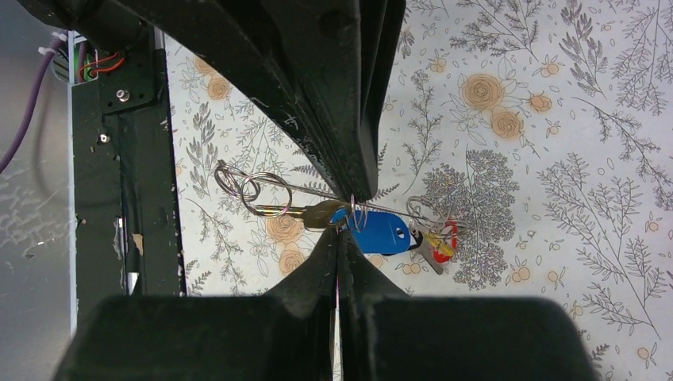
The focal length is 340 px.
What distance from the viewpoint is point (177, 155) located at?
380mm

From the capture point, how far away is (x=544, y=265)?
0.306m

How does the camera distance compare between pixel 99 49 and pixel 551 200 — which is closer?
pixel 551 200

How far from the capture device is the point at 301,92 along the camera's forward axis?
0.095 m

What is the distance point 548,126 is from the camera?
0.327 meters

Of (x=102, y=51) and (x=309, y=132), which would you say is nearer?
(x=309, y=132)

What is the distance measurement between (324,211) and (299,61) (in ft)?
0.275

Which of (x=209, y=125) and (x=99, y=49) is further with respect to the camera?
(x=99, y=49)

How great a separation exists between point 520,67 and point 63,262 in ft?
1.726

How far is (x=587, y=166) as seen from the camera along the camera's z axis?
1.036 feet

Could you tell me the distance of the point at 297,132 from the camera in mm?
109

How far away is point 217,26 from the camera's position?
76 millimetres

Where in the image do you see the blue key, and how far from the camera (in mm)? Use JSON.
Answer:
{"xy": [381, 233], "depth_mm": 163}

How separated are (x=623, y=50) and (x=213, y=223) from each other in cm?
44.3

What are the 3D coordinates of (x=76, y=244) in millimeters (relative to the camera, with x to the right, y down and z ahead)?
(-290, 56, 374)

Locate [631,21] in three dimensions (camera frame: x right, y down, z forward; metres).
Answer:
(0.286, -0.170, 0.334)

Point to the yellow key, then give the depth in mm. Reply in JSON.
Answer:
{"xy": [436, 244], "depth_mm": 321}

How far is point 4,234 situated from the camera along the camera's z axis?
39.1 cm

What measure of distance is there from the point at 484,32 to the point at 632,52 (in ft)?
0.456
